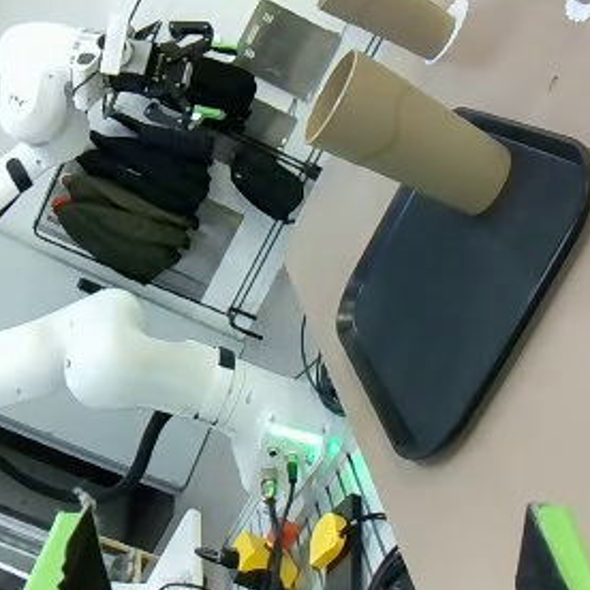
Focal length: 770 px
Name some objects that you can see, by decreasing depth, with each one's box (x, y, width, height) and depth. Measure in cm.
dark jacket: [53, 201, 135, 83], 423.7 cm
dark jacket: [77, 150, 130, 66], 421.9 cm
dark jacket: [109, 111, 105, 56], 414.3 cm
dark jacket: [62, 173, 137, 56], 411.2 cm
dark jacket: [90, 133, 119, 55], 410.7 cm
brown paper cup: [306, 51, 205, 163], 56.7 cm

